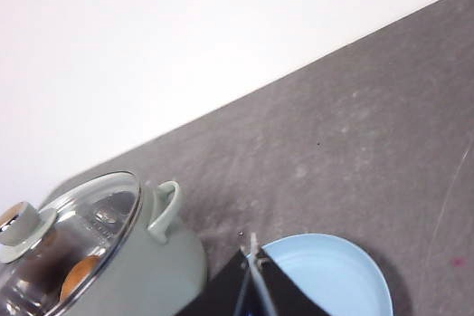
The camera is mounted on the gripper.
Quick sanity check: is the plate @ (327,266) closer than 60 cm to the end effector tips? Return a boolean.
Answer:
True
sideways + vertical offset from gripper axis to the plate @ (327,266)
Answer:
7.4 cm right, 14.7 cm down
